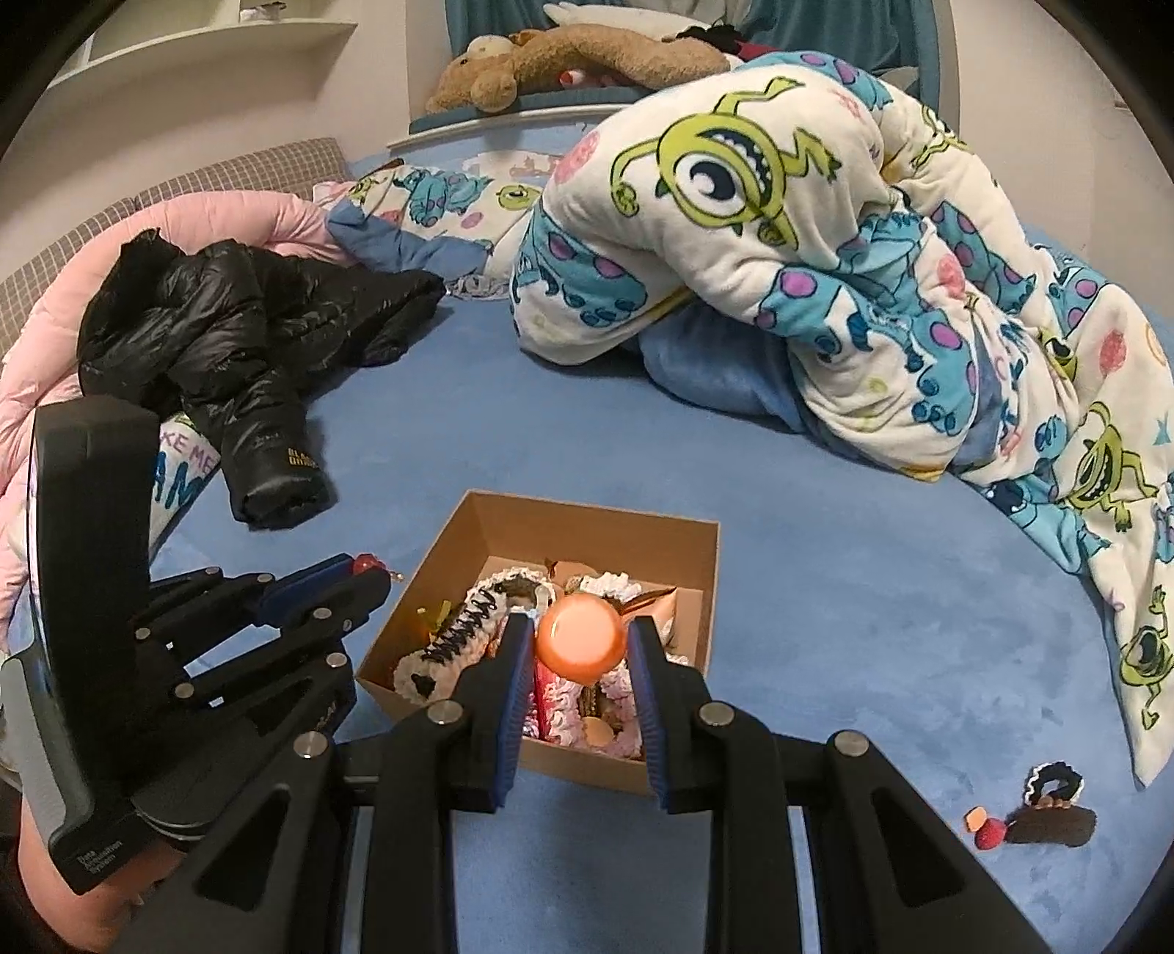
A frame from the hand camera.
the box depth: 38 centimetres
